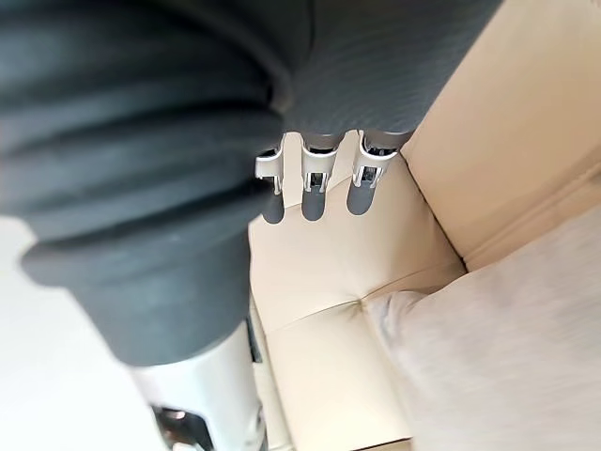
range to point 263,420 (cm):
8.9
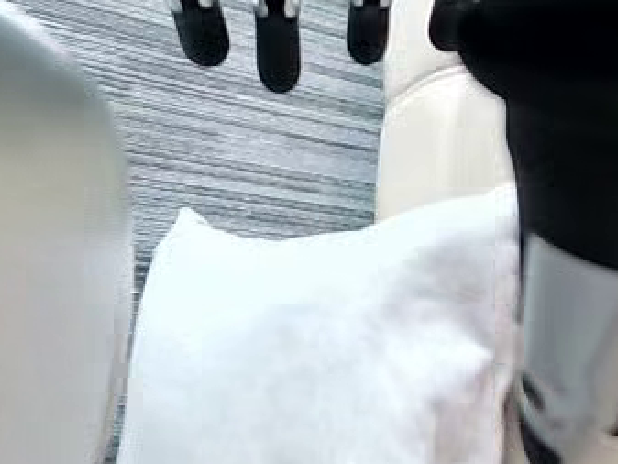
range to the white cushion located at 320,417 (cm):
34.9
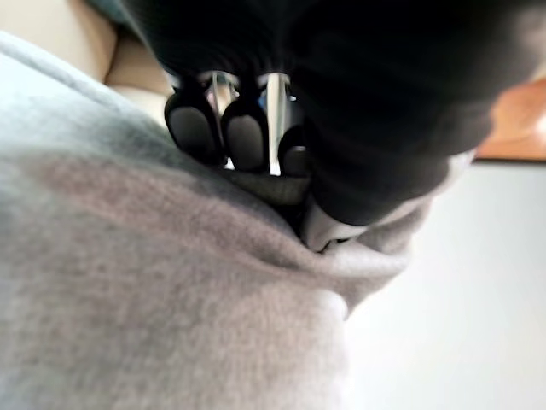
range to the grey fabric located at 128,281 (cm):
8.2
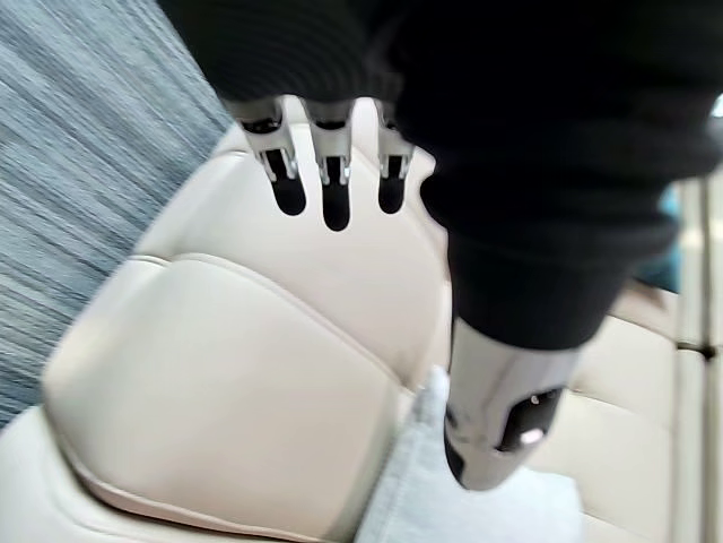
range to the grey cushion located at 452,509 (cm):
39.8
